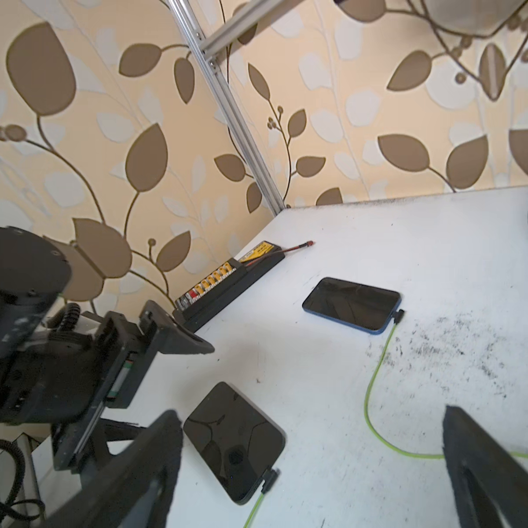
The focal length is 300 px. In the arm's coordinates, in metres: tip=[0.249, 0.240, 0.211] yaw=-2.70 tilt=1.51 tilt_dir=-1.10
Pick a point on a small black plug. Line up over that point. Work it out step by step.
Small black plug: at (397, 315)
Where the gripper would land: below the picture
Offset right in the picture ≈ 0.036 m
Offset up in the picture ≈ 0.245 m
Picture right, in the arm's axes = (cos(yaw), sin(yaw)) = (cos(-2.70), sin(-2.70)) = (-0.904, -0.427)
Picture up, in the arm's axes = (-sin(yaw), cos(yaw)) = (0.427, -0.904)
Move = offset right · picture right + offset up · picture up = 0.036 · (-0.904, -0.427) + 0.245 · (0.427, -0.904) = (0.072, -0.237) m
New position = tip + move = (0.249, 0.240) + (0.072, -0.237) = (0.321, 0.003) m
Length of the move = √(0.072² + (-0.237)²) = 0.248 m
Lined up before the move (within 0.02 m)? 0.248 ≥ 0.02, so no
